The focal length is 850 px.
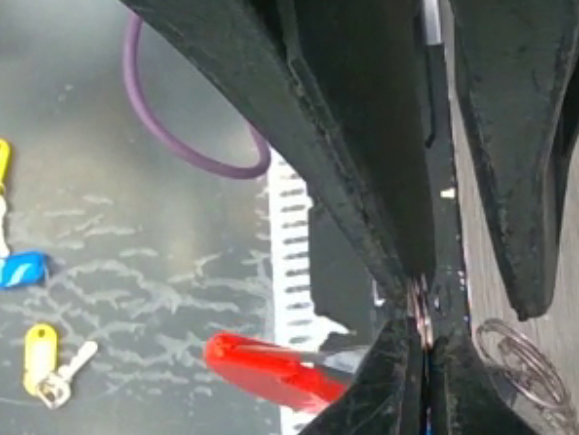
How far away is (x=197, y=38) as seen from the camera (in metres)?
0.11

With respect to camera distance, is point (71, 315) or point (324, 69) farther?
point (71, 315)

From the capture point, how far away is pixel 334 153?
0.417 feet

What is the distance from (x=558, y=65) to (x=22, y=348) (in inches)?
22.85

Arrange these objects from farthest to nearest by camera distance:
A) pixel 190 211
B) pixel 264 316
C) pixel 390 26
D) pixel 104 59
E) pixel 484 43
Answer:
pixel 104 59
pixel 190 211
pixel 264 316
pixel 390 26
pixel 484 43

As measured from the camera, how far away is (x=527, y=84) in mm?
107

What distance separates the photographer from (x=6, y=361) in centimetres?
63.3

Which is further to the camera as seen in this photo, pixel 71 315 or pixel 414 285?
pixel 71 315

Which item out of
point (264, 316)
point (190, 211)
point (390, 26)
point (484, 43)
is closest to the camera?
point (484, 43)

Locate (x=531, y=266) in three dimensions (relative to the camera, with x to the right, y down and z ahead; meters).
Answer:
(0.040, 0.008, 0.136)

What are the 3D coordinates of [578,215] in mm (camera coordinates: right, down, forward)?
(177, -1, 496)

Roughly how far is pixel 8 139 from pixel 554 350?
430 millimetres

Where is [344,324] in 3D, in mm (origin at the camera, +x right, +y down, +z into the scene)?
(37, 68, 540)

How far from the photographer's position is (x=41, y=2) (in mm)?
690

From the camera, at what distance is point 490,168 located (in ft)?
0.40

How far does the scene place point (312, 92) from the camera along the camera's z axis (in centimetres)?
11.8

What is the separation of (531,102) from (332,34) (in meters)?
0.03

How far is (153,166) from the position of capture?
62.0 centimetres

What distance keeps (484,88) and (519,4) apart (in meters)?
0.01

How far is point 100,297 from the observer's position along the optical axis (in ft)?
2.02

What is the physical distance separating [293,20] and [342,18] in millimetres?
16

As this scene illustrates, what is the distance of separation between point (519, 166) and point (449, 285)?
0.41 meters
